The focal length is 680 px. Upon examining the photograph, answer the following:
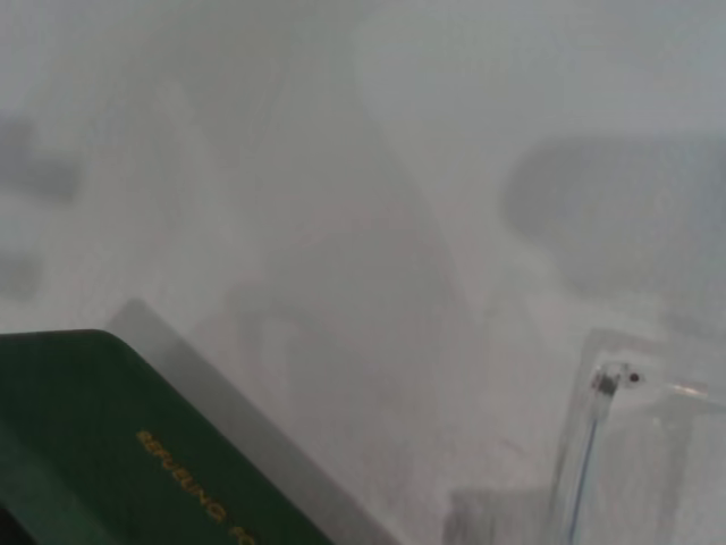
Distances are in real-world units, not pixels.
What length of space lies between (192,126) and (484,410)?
0.495 ft

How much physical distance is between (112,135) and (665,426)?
0.221 m

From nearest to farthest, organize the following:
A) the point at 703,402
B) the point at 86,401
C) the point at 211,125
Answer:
the point at 86,401 → the point at 703,402 → the point at 211,125

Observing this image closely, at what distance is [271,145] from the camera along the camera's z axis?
25.7cm

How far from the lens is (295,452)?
0.223 meters

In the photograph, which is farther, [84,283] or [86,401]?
[84,283]

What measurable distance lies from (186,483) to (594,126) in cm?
17.8

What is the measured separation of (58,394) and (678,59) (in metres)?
0.229

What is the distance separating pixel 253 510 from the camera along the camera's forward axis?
0.599 ft

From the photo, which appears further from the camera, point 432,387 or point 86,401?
point 432,387

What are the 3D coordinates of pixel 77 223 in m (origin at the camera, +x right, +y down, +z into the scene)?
(-0.109, -0.019, 0.257)

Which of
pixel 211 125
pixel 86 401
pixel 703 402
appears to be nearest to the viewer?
pixel 86 401

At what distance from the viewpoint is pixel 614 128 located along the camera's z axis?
0.243 meters

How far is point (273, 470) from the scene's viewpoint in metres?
0.222

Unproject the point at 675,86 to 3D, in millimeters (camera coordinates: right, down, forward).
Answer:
(108, -66, 245)

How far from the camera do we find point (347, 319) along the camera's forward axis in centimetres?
23.4

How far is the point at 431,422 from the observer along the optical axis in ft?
0.724

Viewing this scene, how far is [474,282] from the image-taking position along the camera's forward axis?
233 millimetres

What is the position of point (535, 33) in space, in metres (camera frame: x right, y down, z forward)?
(0.062, -0.090, 0.258)

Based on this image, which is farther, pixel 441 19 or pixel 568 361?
pixel 441 19

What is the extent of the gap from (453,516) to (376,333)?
0.062 m

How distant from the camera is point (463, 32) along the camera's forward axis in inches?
10.30
